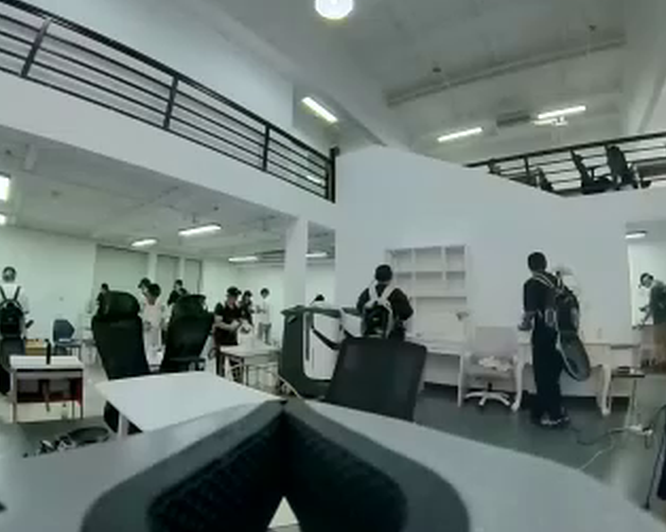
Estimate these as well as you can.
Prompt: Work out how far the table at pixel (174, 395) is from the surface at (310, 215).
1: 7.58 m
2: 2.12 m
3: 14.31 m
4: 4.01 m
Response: 4

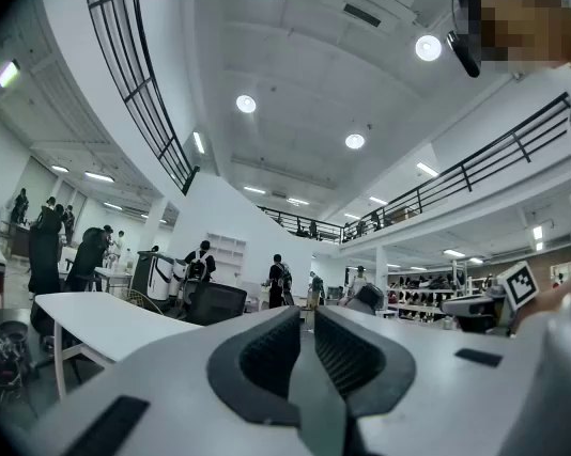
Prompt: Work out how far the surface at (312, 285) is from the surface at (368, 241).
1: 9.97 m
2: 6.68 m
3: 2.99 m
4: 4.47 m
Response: 3

